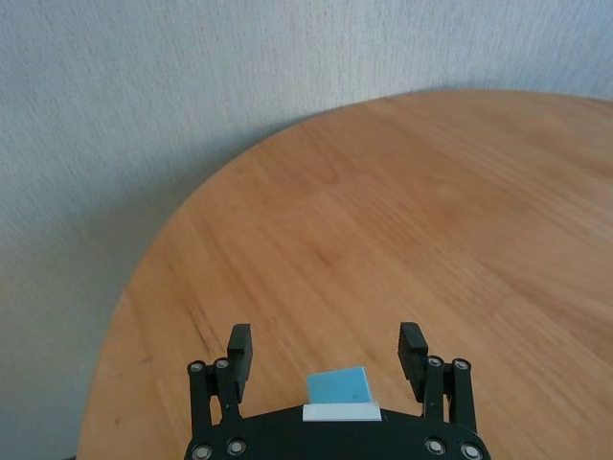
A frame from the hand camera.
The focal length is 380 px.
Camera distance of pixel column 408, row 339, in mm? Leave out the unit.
154
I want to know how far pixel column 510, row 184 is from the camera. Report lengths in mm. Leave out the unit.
325
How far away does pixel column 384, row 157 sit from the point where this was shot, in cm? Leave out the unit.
36.6
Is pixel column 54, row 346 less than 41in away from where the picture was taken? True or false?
True
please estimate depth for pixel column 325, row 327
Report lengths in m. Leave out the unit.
0.244
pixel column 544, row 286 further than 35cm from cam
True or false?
False
